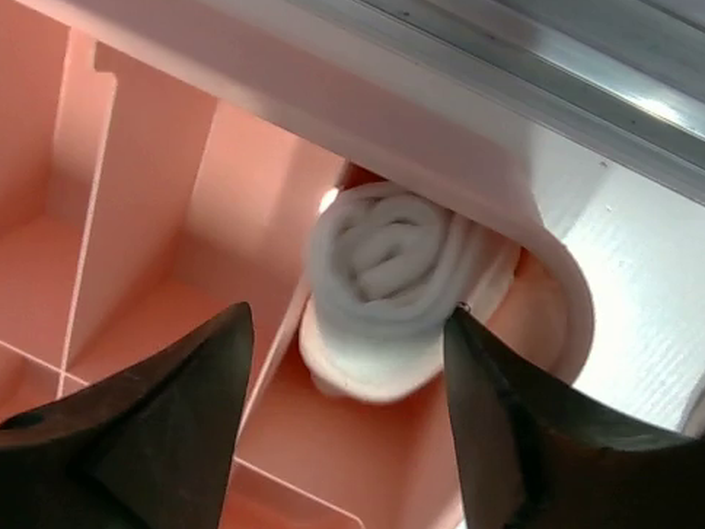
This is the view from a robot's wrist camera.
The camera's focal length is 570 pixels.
Question: How much farther away does the spot at pixel (664,327) sit than the spot at pixel (551,436)? Measure in cm.
Answer: About 13.2 centimeters further away.

Question: Quick one: depth of the spot at pixel (498,261)? Measure in cm.
Answer: Looks like 14.4 centimeters.

Question: When you look at this photo, can you tell me which of the two, the spot at pixel (29,64) or the spot at pixel (75,228), is positioned farther away from the camera that took it?
Answer: The spot at pixel (75,228) is farther.

